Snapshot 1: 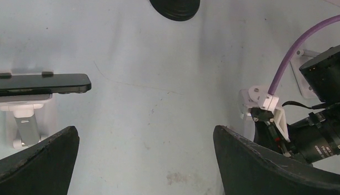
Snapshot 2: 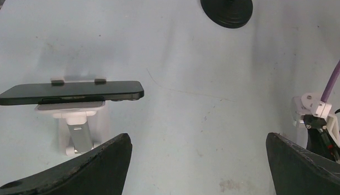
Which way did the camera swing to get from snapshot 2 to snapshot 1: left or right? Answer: Right
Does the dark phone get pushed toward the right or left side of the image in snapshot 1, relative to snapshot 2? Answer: Left
